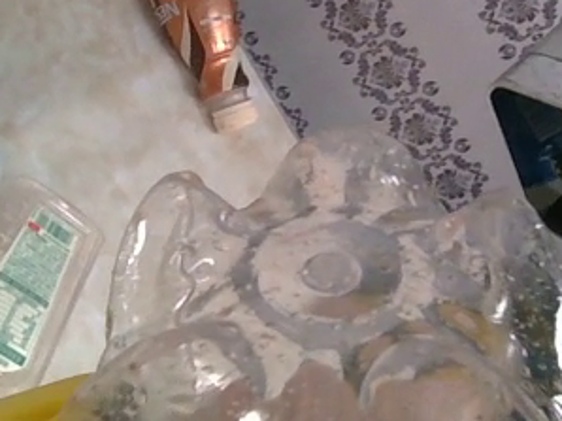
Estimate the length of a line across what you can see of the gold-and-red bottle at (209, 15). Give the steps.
Physical size ~ 5.5 cm
Edge pixels: (164, 31), (235, 7)
Apparent size = sqrt((235 - 164)**2 + (31 - 7)**2) = 75 px
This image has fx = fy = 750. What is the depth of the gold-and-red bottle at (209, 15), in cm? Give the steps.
Distance = focal length * physical size / apparent size = 750 * 5.5 / 75 = 55.0 cm
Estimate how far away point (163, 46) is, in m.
0.548
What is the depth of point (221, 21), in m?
0.536
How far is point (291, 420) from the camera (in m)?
0.069
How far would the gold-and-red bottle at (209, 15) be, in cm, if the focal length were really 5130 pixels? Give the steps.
Distance = focal length * physical size / apparent size = 5130 * 5.5 / 75 = 376.2 cm
